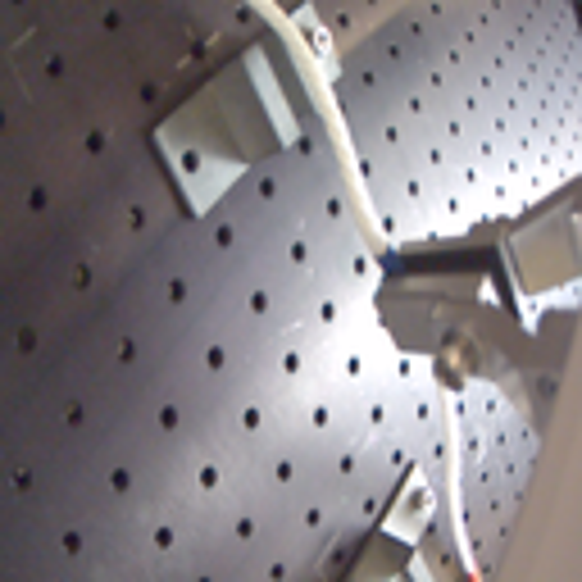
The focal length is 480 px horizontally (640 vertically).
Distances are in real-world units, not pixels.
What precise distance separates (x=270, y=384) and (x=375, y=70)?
11.9 centimetres

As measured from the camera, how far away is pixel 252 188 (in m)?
0.177

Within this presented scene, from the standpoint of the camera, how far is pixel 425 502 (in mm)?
227

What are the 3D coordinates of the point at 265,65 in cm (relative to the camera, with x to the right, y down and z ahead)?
(-0.9, -5.6, 14.8)

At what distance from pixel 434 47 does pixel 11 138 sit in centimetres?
20.9

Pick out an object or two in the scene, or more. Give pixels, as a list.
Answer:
- cable (343, 161)

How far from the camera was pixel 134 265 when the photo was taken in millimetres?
151

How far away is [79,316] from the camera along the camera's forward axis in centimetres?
14.0

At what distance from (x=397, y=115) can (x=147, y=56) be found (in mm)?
123

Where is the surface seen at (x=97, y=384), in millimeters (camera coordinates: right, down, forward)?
(-63, 22, 144)

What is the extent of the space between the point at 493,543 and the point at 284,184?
0.229 m

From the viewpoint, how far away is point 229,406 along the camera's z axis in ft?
0.563

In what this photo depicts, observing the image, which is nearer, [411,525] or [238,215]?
[238,215]

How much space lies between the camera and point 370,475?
214 millimetres

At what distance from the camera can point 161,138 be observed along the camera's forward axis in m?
0.151

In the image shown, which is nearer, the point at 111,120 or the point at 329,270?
the point at 111,120

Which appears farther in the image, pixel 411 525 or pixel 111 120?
pixel 411 525

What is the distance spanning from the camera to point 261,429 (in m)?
0.180
